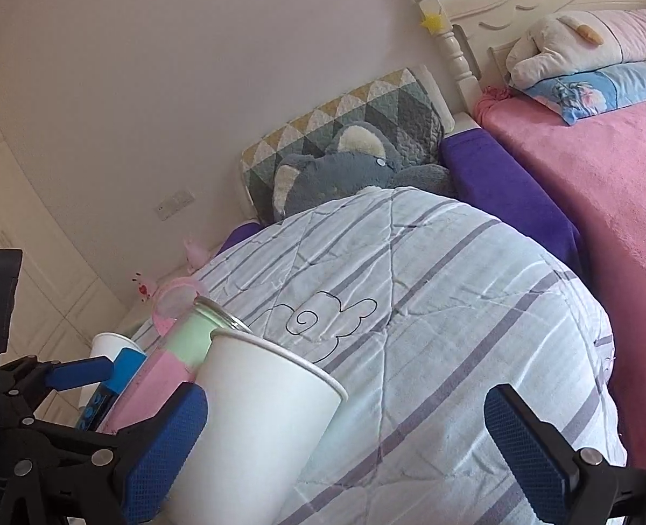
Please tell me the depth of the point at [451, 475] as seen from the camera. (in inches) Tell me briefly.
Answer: Roughly 4.0 inches from the viewpoint.
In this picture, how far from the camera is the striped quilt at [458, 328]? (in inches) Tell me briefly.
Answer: Roughly 6.4 inches.
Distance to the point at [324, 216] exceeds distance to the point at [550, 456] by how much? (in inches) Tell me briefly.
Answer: Close to 13.3 inches.
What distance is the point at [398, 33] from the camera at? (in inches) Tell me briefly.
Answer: About 35.2 inches.
